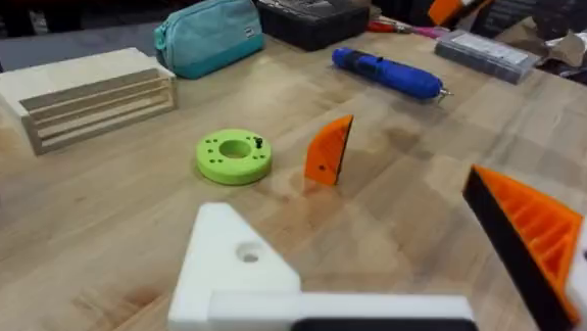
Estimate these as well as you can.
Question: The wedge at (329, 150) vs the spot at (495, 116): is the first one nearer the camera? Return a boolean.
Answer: True

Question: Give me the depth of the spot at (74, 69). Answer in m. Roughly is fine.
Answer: 0.48 m.

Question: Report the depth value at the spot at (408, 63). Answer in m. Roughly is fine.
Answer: 0.78 m.

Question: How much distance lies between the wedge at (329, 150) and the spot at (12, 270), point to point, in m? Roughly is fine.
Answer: 0.31 m.

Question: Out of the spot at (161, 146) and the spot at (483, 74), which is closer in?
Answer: The spot at (161, 146).

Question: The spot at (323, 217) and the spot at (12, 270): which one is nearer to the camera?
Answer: The spot at (12, 270).

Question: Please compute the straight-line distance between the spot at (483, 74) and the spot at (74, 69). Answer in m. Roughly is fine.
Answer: 0.75 m.

